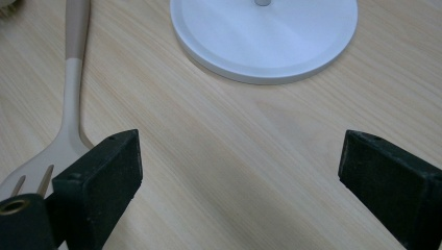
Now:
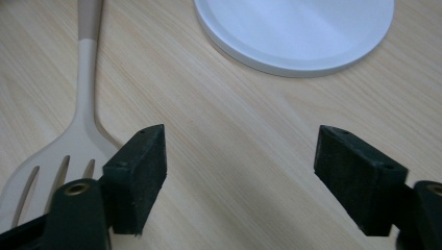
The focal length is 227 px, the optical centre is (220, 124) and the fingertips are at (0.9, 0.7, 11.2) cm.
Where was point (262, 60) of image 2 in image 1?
[234, 70]
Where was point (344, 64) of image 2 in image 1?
[312, 69]
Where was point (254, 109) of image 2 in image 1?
[227, 116]
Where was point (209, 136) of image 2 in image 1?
[184, 143]
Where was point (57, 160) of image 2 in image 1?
[42, 170]
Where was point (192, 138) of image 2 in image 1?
[169, 144]
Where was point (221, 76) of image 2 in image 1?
[196, 86]
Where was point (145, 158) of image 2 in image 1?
[106, 167]
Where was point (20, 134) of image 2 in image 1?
[11, 148]
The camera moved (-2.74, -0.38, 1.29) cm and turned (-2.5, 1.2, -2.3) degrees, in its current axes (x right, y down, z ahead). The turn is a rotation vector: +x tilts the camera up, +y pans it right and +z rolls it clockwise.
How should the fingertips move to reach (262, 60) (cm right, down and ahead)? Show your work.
Same point in image 1: (234, 70)
Lens distortion: small
With the camera's turn undone = (234, 70) rotated by (2.5, -1.2, 2.3) degrees = (232, 60)
Disparity in x = 232 - 262 = -30 px
Pixels from centre = 232 - 220 = 12 px
Depth = (focal length × move right - pixels from centre × move ahead) / disparity = (227 × (-2.74) - 12 × 1.29) / (-30) = (-621.98 - 15.48) / (-30) = -637.46 / (-30) = 21.2 cm
Right of the camera = (x - centre x) × depth / focal length = (262 - 220) × 21.2 / 227 = 3.9 cm
Down from the camera = (y - centre y) × depth / focal length = (60 - 124) × 21.2 / 227 = -6.0 cm
From the fingertips = (right, down, depth) - fingertips = (3.9, -6.0, 21.2) - (0.9, 0.7, 11.2) = (3.0, -6.7, 10.0) cm
Is that point where the fingertips would close? no
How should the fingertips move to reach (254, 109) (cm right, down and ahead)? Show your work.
Same point in image 1: (227, 116)
Lens distortion: small
With the camera's turn undone = (227, 116) rotated by (2.5, -1.2, 2.3) degrees = (223, 106)
Disparity in x = 223 - 254 = -31 px
Pixels from centre = 223 - 220 = 3 px
Depth = (focal length × move right - pixels from centre × move ahead) / disparity = (227 × (-2.74) - 3 × 1.29) / (-31) = (-621.98 - 3.87) / (-31) = -625.85 / (-31) = 20.2 cm
Right of the camera = (x - centre x) × depth / focal length = (254 - 220) × 20.2 / 227 = 3.0 cm
Down from the camera = (y - centre y) × depth / focal length = (109 - 124) × 20.2 / 227 = -1.3 cm
From the fingertips = (right, down, depth) - fingertips = (3.0, -1.3, 20.2) - (0.9, 0.7, 11.2) = (2.1, -2.0, 9.0) cm
Is that point where the fingertips would close? no
